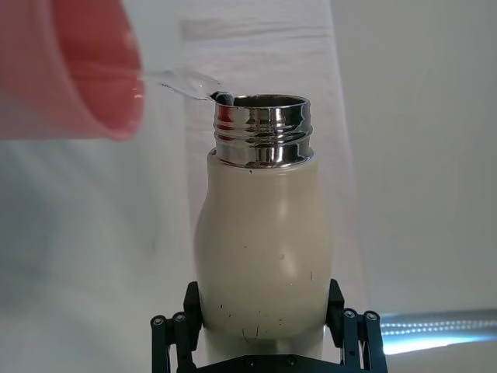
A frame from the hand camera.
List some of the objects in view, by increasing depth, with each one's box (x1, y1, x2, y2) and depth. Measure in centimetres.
1. pink plastic cup: [0, 0, 144, 141], 14.2 cm
2. white cloth: [0, 0, 366, 373], 24.1 cm

